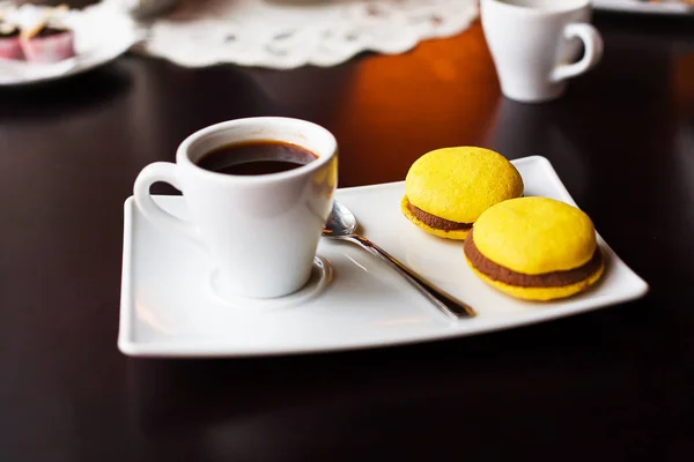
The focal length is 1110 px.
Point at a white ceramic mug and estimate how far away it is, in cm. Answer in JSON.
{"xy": [250, 207], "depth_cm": 43.4}
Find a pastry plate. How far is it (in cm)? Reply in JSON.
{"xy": [345, 299], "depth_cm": 46.4}
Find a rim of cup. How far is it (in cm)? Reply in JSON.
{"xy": [258, 121], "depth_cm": 48.4}
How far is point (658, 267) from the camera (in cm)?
50.6
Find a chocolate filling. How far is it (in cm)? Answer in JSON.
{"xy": [530, 278], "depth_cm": 45.2}
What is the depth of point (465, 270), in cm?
48.6
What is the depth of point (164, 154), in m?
0.623
